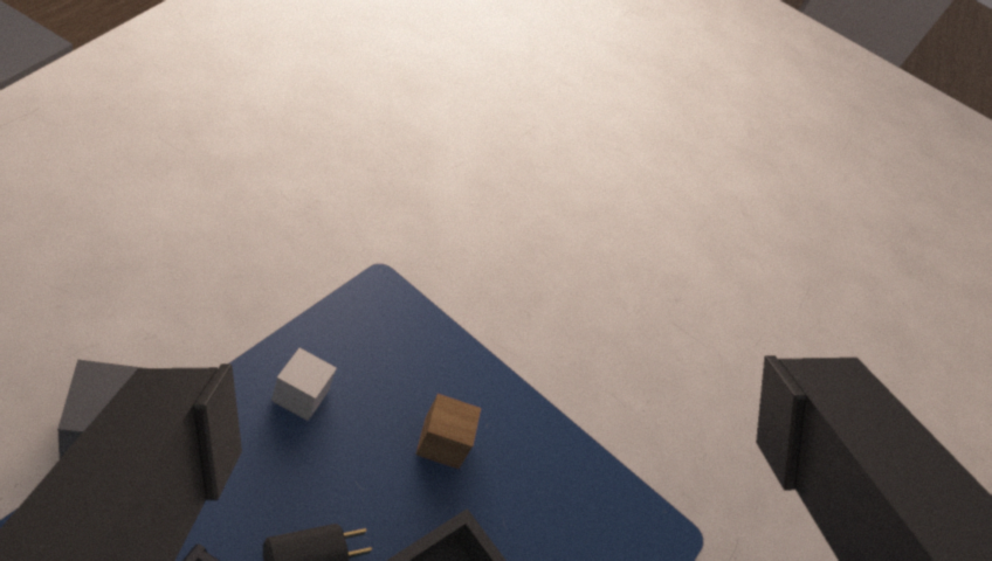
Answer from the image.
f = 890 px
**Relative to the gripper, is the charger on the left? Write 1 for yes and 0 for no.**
1

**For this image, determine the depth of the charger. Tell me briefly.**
0.539 meters, roughly.

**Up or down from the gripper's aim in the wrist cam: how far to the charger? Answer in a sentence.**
I'd say 0.263 meters down.

